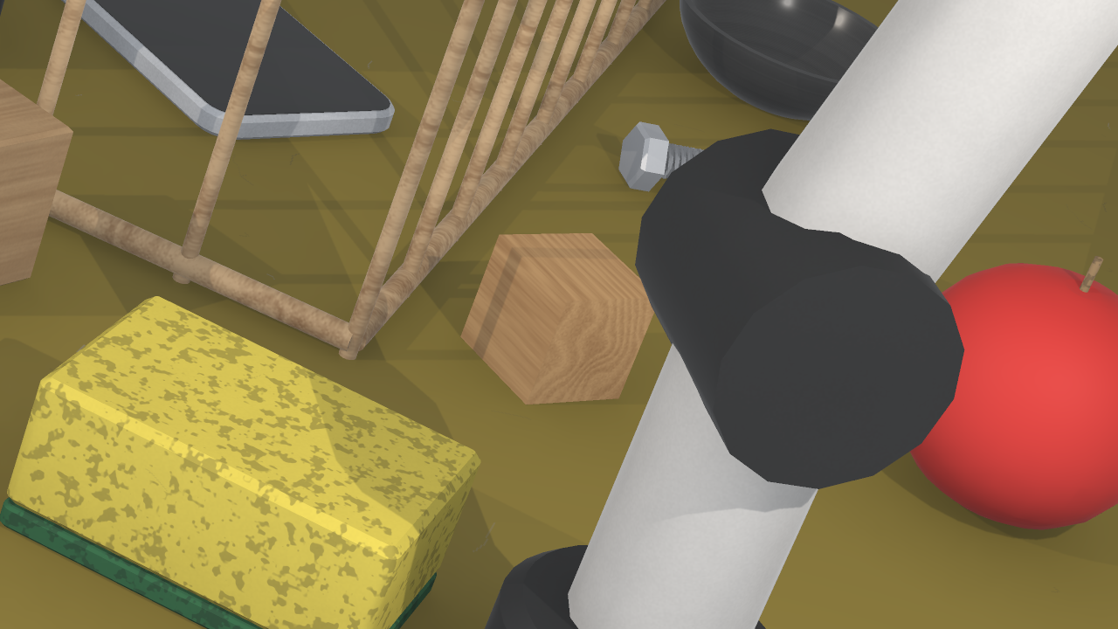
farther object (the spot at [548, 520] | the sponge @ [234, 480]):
the spot at [548, 520]
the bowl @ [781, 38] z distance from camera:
1.05 metres
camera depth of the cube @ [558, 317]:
0.75 metres
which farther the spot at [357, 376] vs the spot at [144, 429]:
the spot at [357, 376]
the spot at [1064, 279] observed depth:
0.78 metres
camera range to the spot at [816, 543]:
0.75 metres
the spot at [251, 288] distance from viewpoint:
0.75 metres
